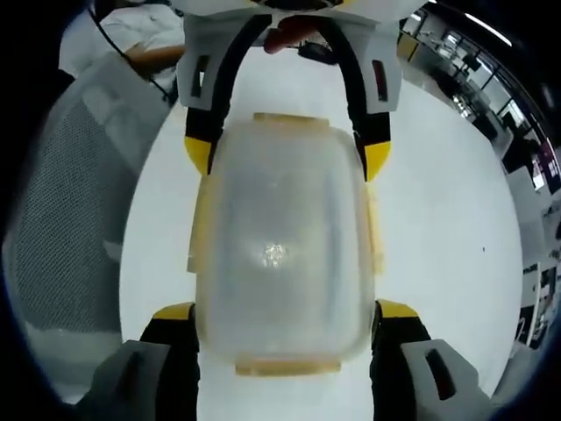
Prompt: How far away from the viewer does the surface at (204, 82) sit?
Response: approx. 3 in

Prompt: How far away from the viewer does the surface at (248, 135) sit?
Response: approx. 6 in

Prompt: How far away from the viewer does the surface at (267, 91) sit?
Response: approx. 10 in

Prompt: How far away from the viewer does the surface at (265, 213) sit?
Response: approx. 5 in

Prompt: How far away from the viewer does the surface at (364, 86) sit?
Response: approx. 3 in

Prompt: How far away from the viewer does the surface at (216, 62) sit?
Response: approx. 3 in

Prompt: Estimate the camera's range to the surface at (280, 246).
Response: approx. 5 in

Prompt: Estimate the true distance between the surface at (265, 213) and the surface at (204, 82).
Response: approx. 4 in

